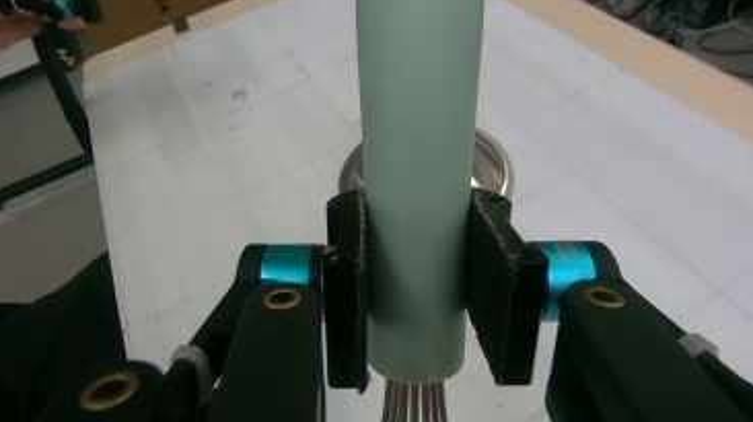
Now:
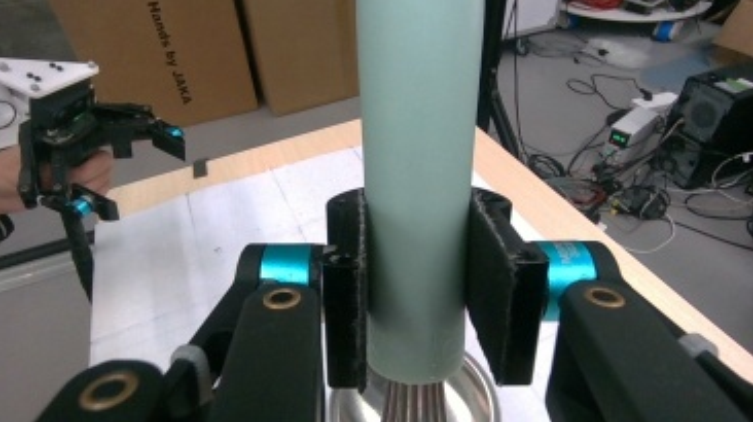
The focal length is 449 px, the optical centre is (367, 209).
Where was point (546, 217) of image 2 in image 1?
[548, 6]
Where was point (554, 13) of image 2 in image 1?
out of view
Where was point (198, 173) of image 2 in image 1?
[180, 29]
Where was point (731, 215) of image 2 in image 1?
[748, 48]
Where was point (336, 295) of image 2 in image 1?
on the gripper
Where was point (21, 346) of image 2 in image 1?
[51, 262]
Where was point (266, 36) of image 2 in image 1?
out of view
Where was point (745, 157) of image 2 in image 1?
out of view
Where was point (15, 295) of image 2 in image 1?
[34, 219]
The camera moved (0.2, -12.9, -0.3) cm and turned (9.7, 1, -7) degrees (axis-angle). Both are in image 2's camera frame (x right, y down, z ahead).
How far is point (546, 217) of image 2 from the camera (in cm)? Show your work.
Match in image 1: (548, 6)
Lens distortion: small
Corrected for the turn = (548, 6) rotated by (-9.7, -1, 7) degrees = (547, 114)
Disparity in y = 114 - 217 = -103 px
Pixels from centre = 114 - 209 = -95 px
Depth = (focal length × move down - pixels from centre × move ahead) / disparity = (449 × (-12.9) - (-95) × (-0.3)) / (-103) = (-5792.1 - 28.5) / (-103) = -5820.6 / (-103) = 56.5 cm
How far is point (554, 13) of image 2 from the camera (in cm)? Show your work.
Match in image 1: out of view, so can't triangulate
Depth ≈ 247.8 cm
